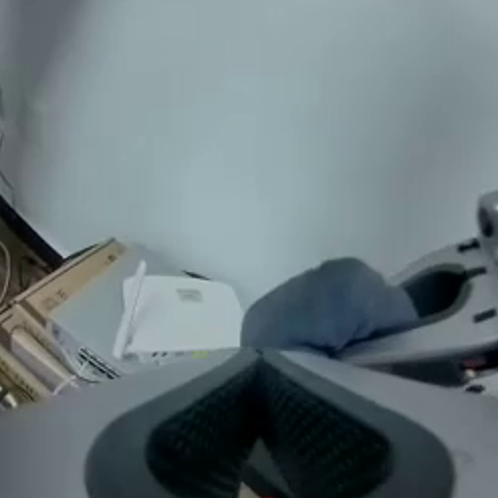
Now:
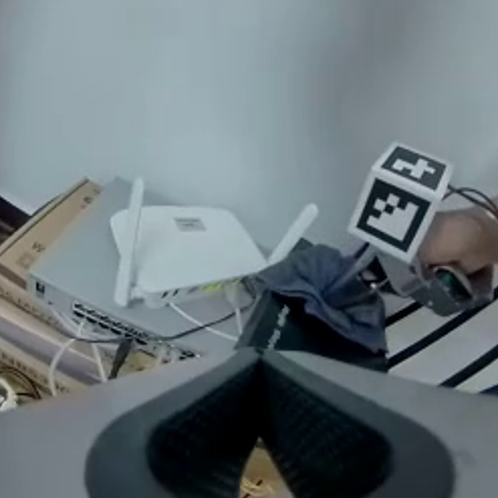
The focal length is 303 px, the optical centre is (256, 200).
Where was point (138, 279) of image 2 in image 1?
[133, 338]
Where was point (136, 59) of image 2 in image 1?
[165, 145]
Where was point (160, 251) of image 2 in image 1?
[157, 316]
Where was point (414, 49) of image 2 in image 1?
[407, 155]
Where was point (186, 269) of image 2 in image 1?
[177, 335]
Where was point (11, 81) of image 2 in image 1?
[62, 143]
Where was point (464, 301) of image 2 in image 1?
moved
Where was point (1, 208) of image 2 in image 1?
[39, 245]
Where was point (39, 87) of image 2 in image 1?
[84, 153]
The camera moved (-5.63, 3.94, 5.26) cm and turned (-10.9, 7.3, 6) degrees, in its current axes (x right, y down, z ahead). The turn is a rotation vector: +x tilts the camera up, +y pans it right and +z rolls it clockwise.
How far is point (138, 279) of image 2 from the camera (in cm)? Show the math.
In image 1: (133, 338)
Lens distortion: too large to triangulate
Depth ≈ 27.8 cm
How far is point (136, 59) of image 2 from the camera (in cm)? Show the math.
In image 1: (165, 145)
Lens distortion: too large to triangulate
Depth ≈ 40.4 cm
